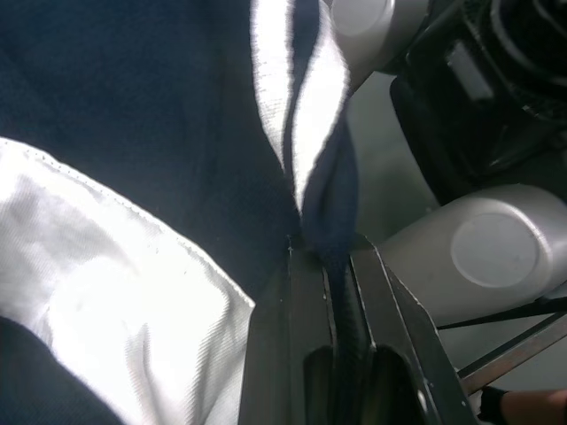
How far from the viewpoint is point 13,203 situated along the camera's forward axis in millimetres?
98

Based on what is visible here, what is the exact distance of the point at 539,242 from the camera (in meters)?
0.23

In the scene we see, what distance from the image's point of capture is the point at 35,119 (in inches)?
4.06

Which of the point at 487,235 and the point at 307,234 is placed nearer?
the point at 307,234

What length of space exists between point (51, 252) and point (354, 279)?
90 mm

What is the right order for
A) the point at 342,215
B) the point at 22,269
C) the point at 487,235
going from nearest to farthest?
the point at 342,215
the point at 22,269
the point at 487,235

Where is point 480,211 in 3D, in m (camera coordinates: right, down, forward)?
(0.144, -0.002, 0.253)

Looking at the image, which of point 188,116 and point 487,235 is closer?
point 188,116

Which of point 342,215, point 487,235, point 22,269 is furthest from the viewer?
point 487,235

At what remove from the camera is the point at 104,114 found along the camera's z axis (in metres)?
0.10

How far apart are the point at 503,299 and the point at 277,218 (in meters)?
0.23

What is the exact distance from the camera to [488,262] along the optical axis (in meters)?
0.25

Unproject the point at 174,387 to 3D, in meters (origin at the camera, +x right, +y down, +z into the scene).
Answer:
(-0.027, 0.044, 0.087)

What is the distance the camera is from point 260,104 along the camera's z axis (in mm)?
96

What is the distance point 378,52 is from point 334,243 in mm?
308

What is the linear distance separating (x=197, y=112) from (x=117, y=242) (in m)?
0.04

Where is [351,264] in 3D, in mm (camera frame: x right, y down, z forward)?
(14, 11, 73)

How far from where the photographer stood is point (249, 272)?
0.10m

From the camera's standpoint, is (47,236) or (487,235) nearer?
(47,236)

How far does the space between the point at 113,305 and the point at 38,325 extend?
0.03 metres

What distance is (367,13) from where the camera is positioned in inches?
11.84

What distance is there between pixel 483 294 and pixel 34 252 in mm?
274

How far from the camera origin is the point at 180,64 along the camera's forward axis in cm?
10.3
